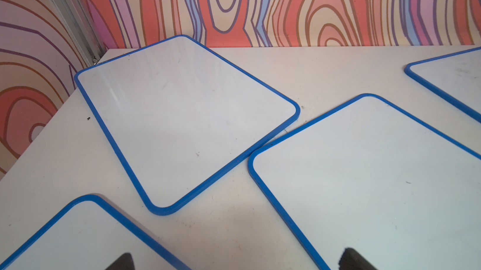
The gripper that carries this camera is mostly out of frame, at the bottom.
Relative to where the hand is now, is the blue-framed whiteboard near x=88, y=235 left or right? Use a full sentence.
In this image, the blue-framed whiteboard near x=88, y=235 sits on the gripper's left.
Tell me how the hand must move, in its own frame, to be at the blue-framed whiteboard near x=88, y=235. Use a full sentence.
Move the gripper 12.2 cm left, 4.8 cm down and 5.9 cm forward.
